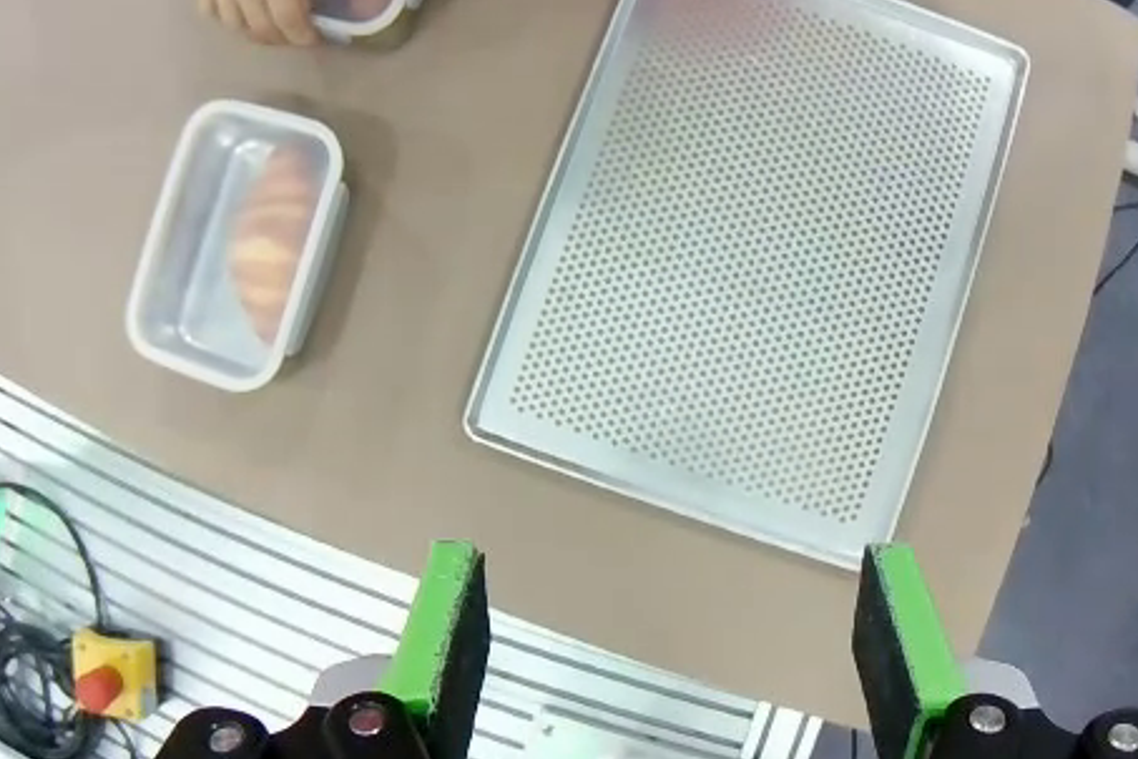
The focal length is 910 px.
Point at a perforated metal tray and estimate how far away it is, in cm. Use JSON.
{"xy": [719, 345], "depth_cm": 63.0}
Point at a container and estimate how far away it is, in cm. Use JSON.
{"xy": [224, 242], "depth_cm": 63.0}
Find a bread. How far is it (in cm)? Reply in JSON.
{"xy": [280, 204], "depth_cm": 60.1}
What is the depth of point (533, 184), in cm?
63.9
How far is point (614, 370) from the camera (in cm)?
62.8
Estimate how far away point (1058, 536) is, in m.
1.509
